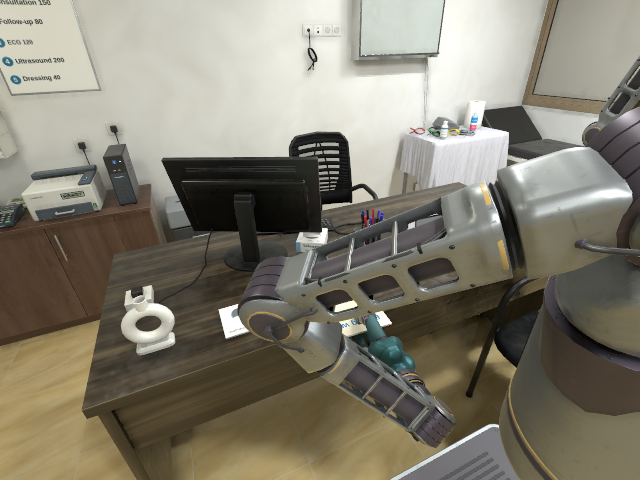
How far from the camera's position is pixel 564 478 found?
51.4 cm

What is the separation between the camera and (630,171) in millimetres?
283

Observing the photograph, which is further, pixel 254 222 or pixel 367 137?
pixel 367 137

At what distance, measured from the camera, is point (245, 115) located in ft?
7.73

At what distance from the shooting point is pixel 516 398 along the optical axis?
24.24 inches

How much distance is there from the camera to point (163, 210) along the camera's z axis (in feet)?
7.94

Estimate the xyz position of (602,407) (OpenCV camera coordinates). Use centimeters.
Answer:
(37.1, 22.0, 42.9)

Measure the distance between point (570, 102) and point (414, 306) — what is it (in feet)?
9.78

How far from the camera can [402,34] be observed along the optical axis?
2437 mm

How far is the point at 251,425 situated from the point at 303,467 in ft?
1.01

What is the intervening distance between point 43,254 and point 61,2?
4.432ft

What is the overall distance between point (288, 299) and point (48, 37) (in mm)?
2265

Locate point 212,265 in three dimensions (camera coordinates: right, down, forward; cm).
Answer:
(-43.9, 10.4, 133.6)

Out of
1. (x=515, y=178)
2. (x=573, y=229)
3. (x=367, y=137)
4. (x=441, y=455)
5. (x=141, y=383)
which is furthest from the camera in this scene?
(x=367, y=137)

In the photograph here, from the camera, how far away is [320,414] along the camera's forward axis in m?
1.55

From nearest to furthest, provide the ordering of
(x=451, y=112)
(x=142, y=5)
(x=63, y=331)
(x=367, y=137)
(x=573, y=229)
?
(x=573, y=229), (x=142, y=5), (x=63, y=331), (x=367, y=137), (x=451, y=112)

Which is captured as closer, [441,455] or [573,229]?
[573,229]

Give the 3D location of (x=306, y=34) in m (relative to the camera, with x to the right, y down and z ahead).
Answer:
(-0.094, -1.426, 2.269)

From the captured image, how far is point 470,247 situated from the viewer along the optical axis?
0.34 m

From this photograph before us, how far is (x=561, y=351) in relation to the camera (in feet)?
1.43

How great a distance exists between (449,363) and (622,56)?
2.81 m

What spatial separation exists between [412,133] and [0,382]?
3266mm
